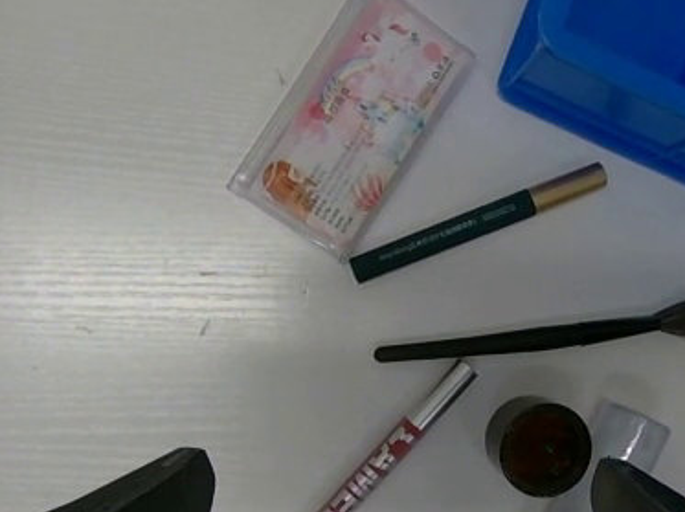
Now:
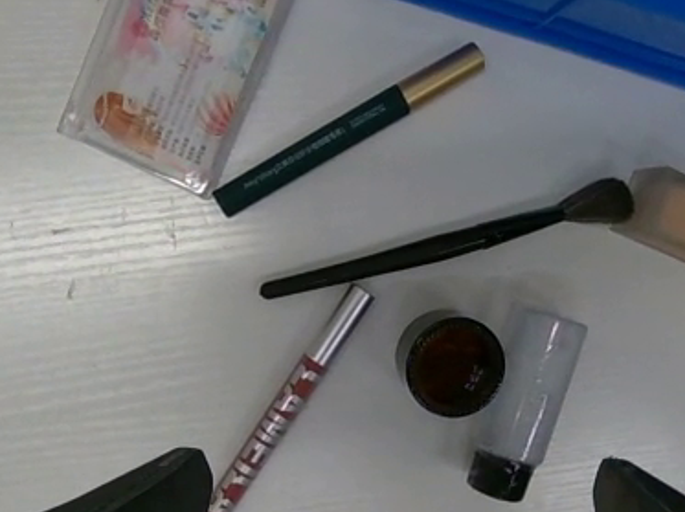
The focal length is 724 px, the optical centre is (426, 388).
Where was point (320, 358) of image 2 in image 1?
[419, 423]
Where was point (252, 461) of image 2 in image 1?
[340, 511]
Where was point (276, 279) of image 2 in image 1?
[391, 345]
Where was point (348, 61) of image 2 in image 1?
[487, 163]
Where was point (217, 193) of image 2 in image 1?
[353, 260]
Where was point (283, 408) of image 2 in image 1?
[378, 465]
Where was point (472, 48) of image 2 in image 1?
[598, 168]
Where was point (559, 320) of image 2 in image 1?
[645, 420]
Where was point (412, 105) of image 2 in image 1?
[538, 208]
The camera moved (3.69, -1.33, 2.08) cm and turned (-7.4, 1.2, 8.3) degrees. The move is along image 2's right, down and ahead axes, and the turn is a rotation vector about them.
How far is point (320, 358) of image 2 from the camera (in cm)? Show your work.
Same point in image 1: (419, 423)
Lens distortion: small
Without the rotation = (419, 423) rotated by (7.4, -1.2, -8.3) degrees = (402, 331)
Disparity in x = 402 - 320 = 82 px
Pixels from centre = 402 - 426 = -24 px
Depth = (focal length * move right - pixels from centre * move ahead) / disparity = (724 * 3.69 - (-24) * 2.08) / 82 = (2671.56 - (-49.92)) / 82 = 2721.48 / 82 = 33.2 cm
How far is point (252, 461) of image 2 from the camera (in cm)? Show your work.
Same point in image 1: (340, 511)
Lens distortion: small
Without the rotation = (340, 511) rotated by (7.4, -1.2, -8.3) degrees = (338, 429)
Disparity in x = 338 - 252 = 86 px
Pixels from centre = 338 - 426 = -88 px
Depth = (focal length * move right - pixels from centre * move ahead) / disparity = (724 * 3.69 - (-88) * 2.08) / 86 = (2671.56 - (-183.04)) / 86 = 2854.6 / 86 = 33.2 cm
